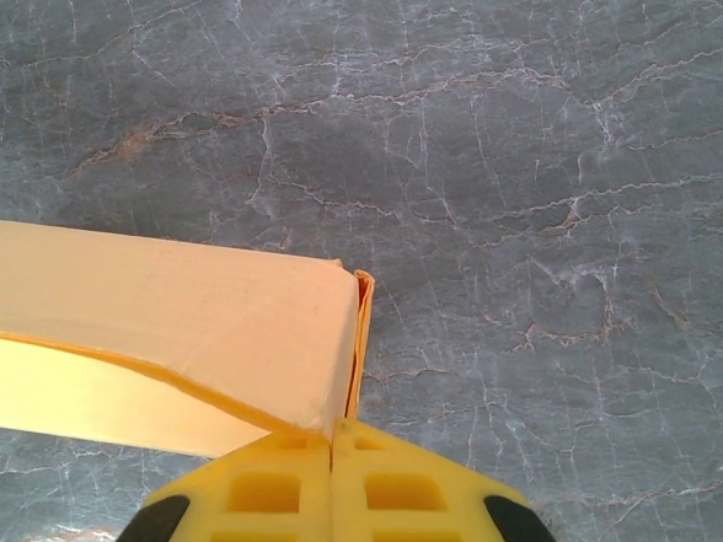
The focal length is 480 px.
In the image seen by the wrist camera, must the arm shift upward or downward to aim at the paper box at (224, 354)? Tell me briefly.
Up, as the camera sees it.
For this image, determine the depth of the paper box. A rough figure will do. Answer in a sentence.
It's about 0.09m away.
Exercise: find the lateral displacement from the fingertips to the paper box. A rough figure will do. Tell me briefly.
0.02m to the left, more or less.
